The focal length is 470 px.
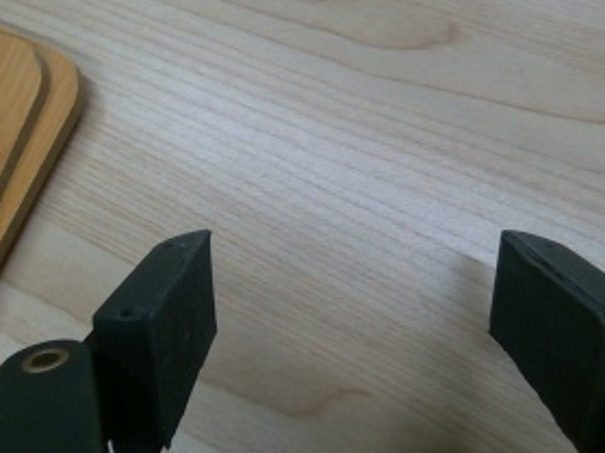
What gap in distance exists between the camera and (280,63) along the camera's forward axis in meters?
0.131

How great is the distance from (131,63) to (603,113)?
0.129m

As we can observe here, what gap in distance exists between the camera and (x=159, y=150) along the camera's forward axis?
13.0cm

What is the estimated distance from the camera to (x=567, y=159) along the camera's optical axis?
0.117 m

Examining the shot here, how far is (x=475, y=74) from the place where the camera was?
0.406 ft

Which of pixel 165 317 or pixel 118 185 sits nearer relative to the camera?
pixel 165 317

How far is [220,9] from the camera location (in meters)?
0.137

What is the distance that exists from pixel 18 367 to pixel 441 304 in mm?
88

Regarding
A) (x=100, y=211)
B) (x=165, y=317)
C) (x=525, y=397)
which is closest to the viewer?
(x=165, y=317)

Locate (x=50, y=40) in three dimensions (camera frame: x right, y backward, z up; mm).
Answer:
(-74, -141, 55)

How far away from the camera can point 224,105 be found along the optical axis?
131 millimetres

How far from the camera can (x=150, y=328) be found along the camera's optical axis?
0.064 m

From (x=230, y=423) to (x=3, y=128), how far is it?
0.098m

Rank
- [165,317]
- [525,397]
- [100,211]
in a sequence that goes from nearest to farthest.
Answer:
[165,317] < [525,397] < [100,211]

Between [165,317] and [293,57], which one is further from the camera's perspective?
[293,57]

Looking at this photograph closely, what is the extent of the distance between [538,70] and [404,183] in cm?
4.7

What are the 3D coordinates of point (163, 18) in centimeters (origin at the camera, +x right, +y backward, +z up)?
(-4.0, -13.8, 6.0)

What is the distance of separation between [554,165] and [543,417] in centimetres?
6.1

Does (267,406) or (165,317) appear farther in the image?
(267,406)

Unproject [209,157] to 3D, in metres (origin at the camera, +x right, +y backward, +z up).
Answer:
(-0.025, -0.128, 0.019)

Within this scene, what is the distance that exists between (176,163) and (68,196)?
0.032 meters

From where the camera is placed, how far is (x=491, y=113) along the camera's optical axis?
0.121m

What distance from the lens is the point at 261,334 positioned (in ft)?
0.386
